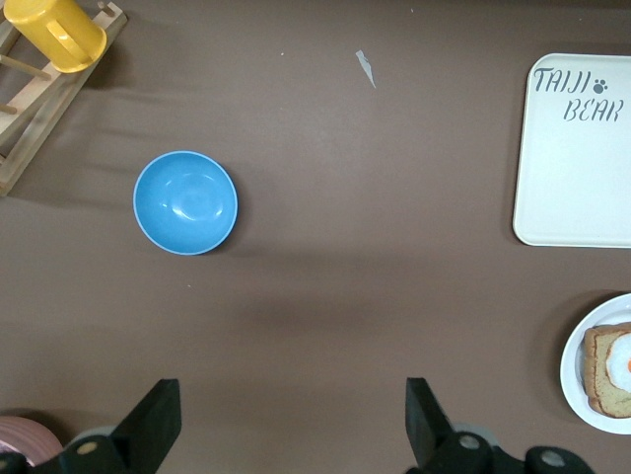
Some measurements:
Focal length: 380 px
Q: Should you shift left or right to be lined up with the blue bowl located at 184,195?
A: left
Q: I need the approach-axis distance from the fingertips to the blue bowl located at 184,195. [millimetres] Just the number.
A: 374
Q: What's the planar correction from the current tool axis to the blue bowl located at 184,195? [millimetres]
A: 176 to the left, then 94 up
